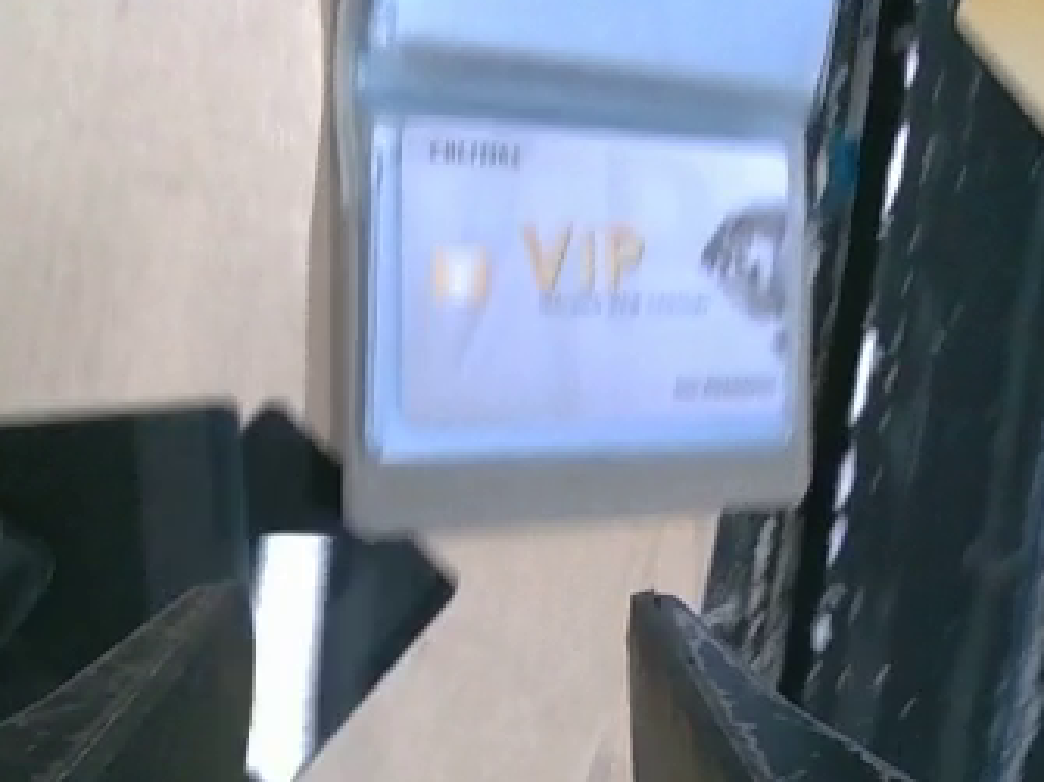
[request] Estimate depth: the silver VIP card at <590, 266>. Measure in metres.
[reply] about 0.264 m
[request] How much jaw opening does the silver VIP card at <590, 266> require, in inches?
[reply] about 2.5 in
